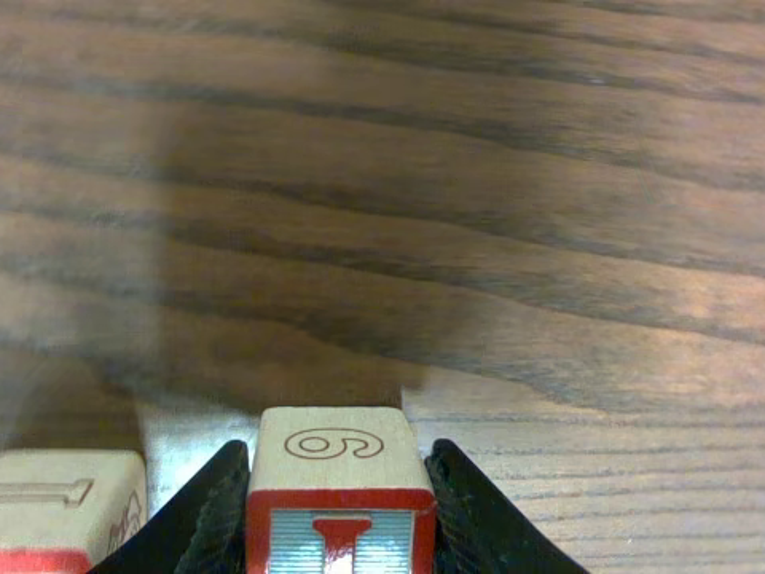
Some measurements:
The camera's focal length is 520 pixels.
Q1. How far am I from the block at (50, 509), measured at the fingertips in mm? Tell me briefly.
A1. That's about 48mm.

